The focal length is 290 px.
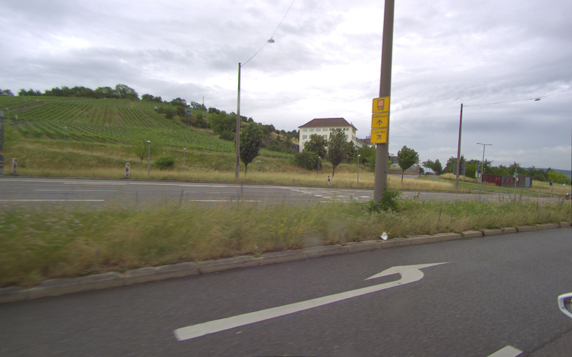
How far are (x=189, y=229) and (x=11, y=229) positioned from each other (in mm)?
2630

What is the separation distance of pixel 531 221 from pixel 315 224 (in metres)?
8.51

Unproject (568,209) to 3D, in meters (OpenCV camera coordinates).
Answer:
(12.02, 1.18, 12.59)

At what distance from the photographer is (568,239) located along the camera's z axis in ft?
25.8

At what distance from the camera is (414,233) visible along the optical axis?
7.39 meters

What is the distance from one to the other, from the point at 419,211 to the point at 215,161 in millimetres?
51623

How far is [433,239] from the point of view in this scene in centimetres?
741

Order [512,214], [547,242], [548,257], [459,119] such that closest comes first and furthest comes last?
[548,257]
[547,242]
[512,214]
[459,119]

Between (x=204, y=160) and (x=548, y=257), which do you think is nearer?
(x=548, y=257)

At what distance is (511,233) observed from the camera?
27.1 feet

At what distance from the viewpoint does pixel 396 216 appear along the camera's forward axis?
26.0 ft

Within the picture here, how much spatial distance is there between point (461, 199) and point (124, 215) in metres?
12.5

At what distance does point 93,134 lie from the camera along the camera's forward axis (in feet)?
219

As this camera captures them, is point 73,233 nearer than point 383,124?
Yes

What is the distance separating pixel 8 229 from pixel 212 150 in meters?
67.0

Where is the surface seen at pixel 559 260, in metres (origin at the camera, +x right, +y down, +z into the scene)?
(5.24, 1.48, 5.67)

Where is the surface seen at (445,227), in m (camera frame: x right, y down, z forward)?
(4.41, 1.26, 8.21)

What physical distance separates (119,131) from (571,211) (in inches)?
3522

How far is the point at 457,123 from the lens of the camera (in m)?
40.2

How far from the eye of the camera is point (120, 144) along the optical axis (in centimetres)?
5484

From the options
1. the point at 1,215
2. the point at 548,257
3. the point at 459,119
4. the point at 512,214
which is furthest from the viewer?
the point at 459,119

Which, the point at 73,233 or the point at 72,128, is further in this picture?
the point at 72,128

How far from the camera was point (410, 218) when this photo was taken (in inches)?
306
